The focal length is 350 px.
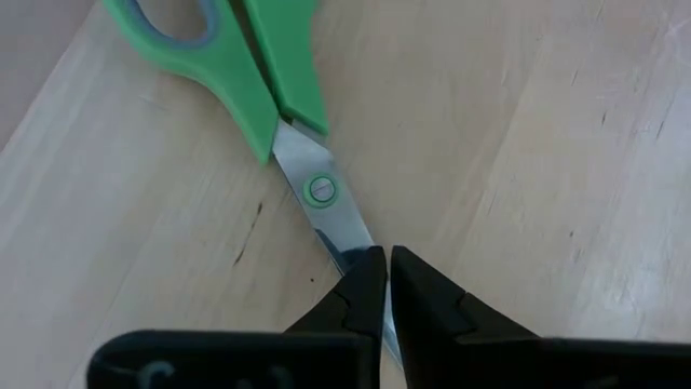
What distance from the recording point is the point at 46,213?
99 mm

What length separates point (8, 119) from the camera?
0.099 metres

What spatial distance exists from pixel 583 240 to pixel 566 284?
1.7 cm

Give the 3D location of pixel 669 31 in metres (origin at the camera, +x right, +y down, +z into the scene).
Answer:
(0.125, -0.065, 0.135)

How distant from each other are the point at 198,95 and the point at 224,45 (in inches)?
0.69

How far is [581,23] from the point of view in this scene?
5.08 inches

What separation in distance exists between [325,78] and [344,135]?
0.065 feet

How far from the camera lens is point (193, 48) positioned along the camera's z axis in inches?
3.80

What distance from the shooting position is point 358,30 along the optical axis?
4.57 inches

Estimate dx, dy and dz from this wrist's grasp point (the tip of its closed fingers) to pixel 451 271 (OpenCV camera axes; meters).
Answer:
(0.024, 0.005, 0.006)

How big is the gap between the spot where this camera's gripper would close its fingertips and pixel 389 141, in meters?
0.039

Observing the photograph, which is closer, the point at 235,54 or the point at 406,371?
the point at 406,371

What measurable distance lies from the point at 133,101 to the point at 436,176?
3.82 inches

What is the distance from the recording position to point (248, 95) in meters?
0.099

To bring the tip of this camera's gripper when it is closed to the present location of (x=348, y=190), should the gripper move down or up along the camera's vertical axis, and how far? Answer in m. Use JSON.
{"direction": "up", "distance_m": 0.021}

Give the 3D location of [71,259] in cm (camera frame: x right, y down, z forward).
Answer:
(-7.9, 1.8, 9.9)

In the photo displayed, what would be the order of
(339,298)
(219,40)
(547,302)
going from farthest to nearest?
(547,302) > (219,40) > (339,298)

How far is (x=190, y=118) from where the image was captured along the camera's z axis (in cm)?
10.5

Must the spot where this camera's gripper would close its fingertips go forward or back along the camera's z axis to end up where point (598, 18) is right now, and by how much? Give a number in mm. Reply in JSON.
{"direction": "forward", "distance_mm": 21}

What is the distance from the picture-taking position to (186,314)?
102mm

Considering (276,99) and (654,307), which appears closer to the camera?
(276,99)

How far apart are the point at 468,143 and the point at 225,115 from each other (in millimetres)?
80

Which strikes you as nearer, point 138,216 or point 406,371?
point 406,371

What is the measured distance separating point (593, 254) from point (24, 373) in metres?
0.181

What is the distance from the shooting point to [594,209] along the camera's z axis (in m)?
0.124

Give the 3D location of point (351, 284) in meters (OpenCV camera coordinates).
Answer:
(0.001, 0.018, 0.074)

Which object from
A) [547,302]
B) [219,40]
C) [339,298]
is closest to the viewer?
[339,298]
